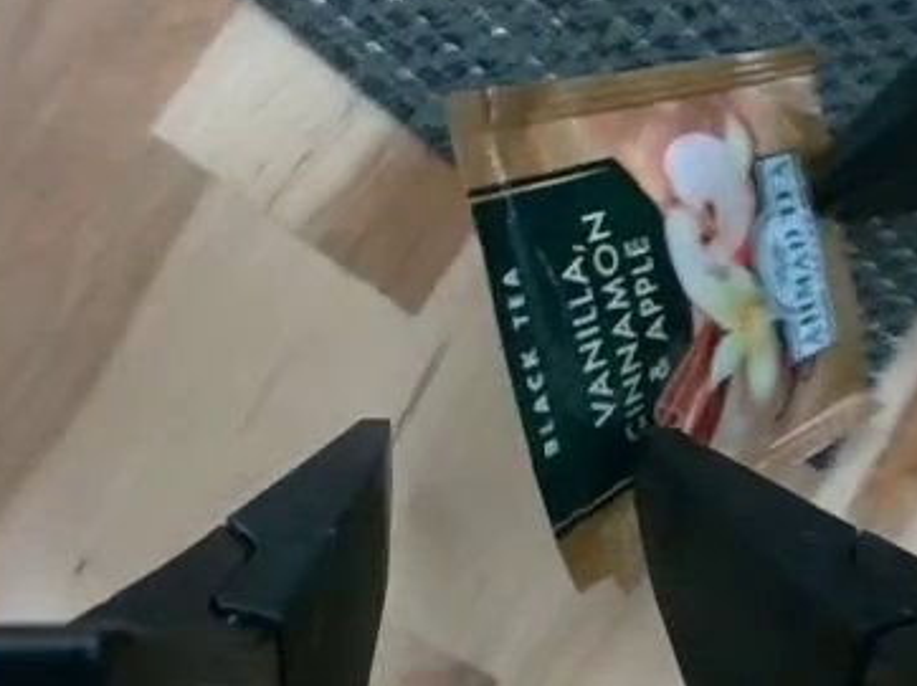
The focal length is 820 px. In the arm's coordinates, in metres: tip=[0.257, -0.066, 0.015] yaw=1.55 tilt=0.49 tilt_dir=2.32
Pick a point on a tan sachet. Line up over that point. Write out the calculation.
Tan sachet: pixel (667, 269)
Going straight down, the gripper lands at: (524, 464)
Offset right in the image ~ 0.022 m
Offset up in the image ~ 0.026 m
Image right, in the arm's axes = (cos(yaw), sin(yaw)) = (cos(1.55), sin(1.55)) = (0.021, 1.000)
Image up, in the arm's axes = (-sin(yaw), cos(yaw)) = (-1.000, 0.021)
Move = offset right * image right + offset up * image up = 0.022 * (0.021, 1.000) + 0.026 * (-1.000, 0.021) = (-0.026, 0.023) m
Goal = tip + move = (0.257, -0.066) + (-0.026, 0.023) = (0.231, -0.043) m
Distance to move = sqrt((-0.026)**2 + 0.023**2) = 0.035 m
Lined up before moving (within 0.02 m)? 0.035 >= 0.02, so no
